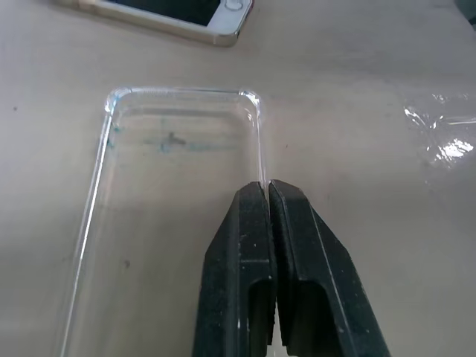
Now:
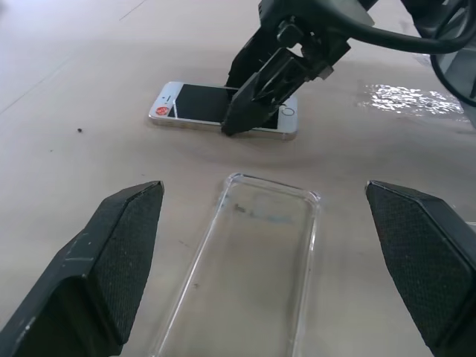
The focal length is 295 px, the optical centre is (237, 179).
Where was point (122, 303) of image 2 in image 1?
on the gripper
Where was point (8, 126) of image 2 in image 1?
out of view
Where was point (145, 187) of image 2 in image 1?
on the gripper
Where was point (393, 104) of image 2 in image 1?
out of view
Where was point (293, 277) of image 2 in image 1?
hidden
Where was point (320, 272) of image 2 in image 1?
hidden
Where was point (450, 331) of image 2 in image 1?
on the gripper
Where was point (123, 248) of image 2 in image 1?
on the gripper
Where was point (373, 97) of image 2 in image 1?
out of view
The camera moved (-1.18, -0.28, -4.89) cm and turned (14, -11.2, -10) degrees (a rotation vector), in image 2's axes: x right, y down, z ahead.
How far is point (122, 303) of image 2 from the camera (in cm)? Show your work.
Match in image 1: it moves with the camera, so can't triangulate
Estimated depth: about 6.8 cm
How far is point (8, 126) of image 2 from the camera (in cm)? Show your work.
Match in image 1: out of view, so can't triangulate
Estimated depth: about 20.6 cm
